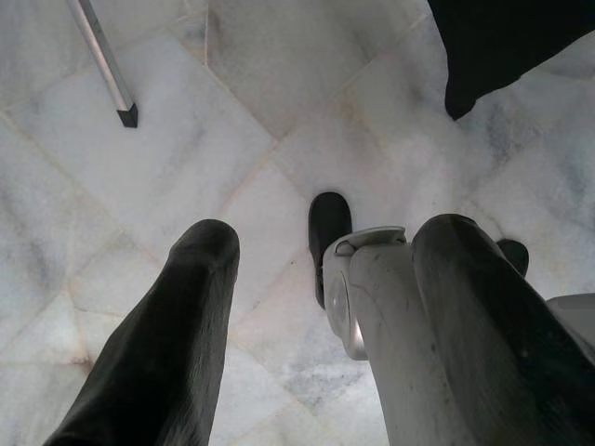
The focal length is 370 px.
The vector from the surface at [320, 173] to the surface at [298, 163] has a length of 38 mm.
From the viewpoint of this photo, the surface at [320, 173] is 603 mm away.
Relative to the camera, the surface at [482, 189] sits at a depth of 607 mm.
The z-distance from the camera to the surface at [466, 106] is 553 mm.
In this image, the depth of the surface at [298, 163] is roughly 600 mm.
